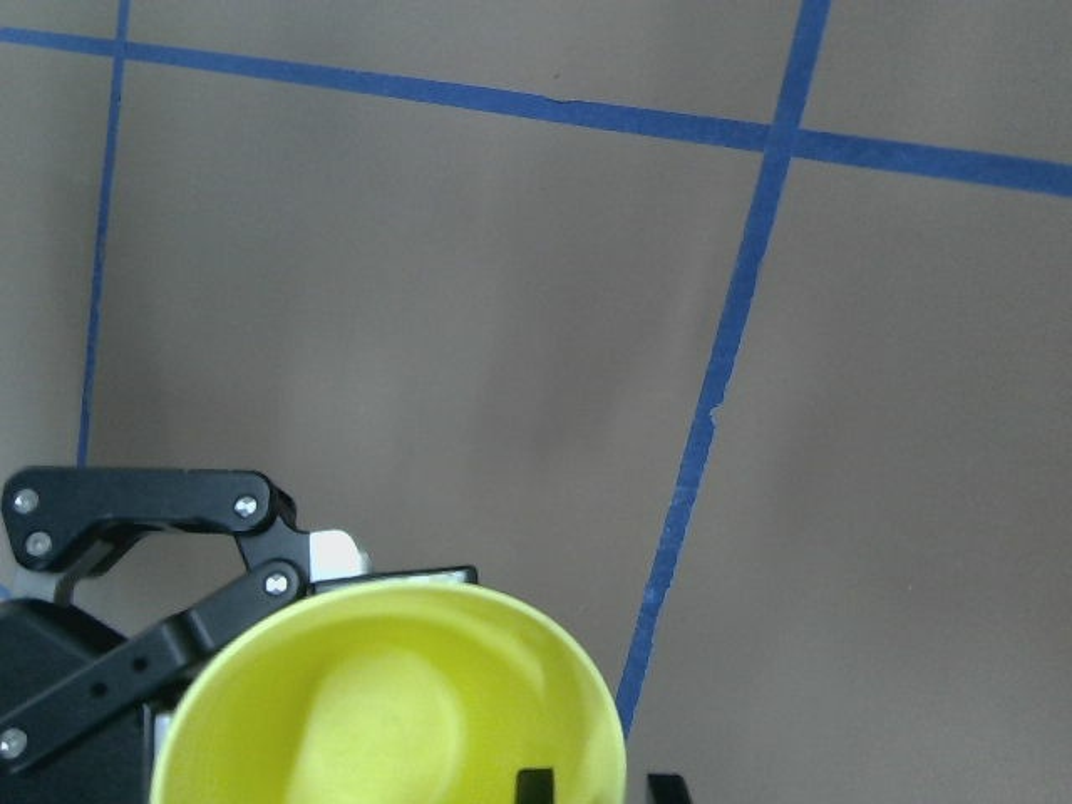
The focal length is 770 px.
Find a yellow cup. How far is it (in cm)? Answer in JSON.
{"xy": [381, 690], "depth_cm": 17.8}
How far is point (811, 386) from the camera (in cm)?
28.3
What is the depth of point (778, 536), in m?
0.294
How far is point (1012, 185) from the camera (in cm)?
24.8
